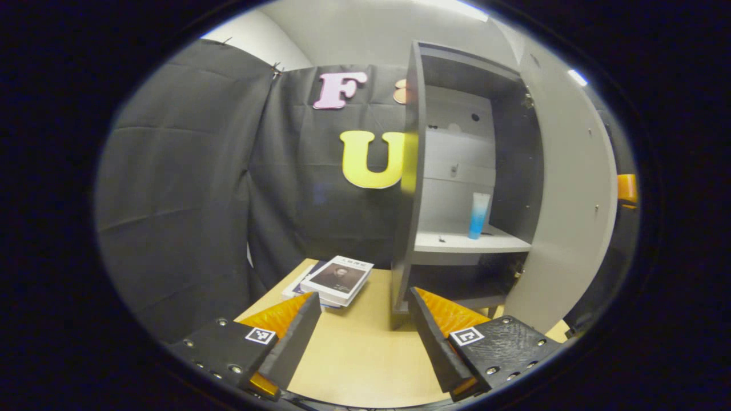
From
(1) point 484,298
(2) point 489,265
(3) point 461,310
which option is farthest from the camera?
(2) point 489,265

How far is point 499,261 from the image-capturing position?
52.2 cm

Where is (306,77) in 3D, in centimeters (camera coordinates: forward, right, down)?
(96.3, -42.3, -107.9)

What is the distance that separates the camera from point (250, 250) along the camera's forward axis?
0.953m

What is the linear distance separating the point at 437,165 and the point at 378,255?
65.0 cm

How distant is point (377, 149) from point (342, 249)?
67.7cm

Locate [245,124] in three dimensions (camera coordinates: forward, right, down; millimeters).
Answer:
(803, -701, -561)

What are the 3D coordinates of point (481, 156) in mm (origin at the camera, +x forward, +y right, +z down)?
(620, 489, -242)

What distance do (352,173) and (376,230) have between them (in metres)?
0.379

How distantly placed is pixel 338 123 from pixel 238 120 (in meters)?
0.616

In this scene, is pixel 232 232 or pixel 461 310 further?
pixel 232 232

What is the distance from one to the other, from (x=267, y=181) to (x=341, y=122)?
59.1 cm

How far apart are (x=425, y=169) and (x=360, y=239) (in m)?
0.573

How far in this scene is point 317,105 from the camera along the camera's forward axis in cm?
98.9

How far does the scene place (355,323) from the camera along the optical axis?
20.84 inches

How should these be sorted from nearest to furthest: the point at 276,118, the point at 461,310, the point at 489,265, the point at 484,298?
the point at 461,310
the point at 484,298
the point at 489,265
the point at 276,118

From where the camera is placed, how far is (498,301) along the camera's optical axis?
39.1cm

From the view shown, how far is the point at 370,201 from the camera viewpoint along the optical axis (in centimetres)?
98.4

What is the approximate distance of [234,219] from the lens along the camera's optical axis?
801 millimetres

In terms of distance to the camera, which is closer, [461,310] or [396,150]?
[461,310]

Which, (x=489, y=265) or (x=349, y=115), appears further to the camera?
(x=349, y=115)

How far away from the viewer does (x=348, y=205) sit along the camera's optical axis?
0.994m

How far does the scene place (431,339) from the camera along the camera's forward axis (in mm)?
75
